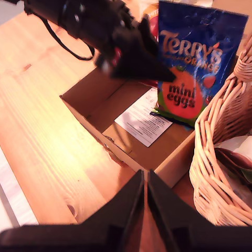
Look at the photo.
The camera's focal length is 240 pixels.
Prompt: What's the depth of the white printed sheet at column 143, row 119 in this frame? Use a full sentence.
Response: The white printed sheet at column 143, row 119 lies at roughly 14.8 in from the camera.

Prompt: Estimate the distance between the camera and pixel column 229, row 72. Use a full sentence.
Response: Along the camera's viewing axis, pixel column 229, row 72 is 9.3 in out.

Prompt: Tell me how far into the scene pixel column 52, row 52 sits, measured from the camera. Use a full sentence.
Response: Pixel column 52, row 52 sits 21.9 in from the camera.

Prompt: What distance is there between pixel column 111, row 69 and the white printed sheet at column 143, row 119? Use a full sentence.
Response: Going straight from pixel column 111, row 69 to the white printed sheet at column 143, row 119 covers 4.8 in.

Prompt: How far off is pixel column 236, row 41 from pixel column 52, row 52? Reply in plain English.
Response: Straight-line distance, pixel column 52, row 52 to pixel column 236, row 41: 17.5 in.

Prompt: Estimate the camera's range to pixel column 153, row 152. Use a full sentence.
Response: Relative to the camera, pixel column 153, row 152 sits at a depth of 13.4 in.

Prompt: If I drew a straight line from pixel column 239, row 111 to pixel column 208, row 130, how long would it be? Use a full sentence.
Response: As the crow flies, pixel column 239, row 111 to pixel column 208, row 130 is 3.0 in.

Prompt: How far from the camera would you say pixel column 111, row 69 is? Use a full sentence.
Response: The camera depth at pixel column 111, row 69 is 11.0 in.

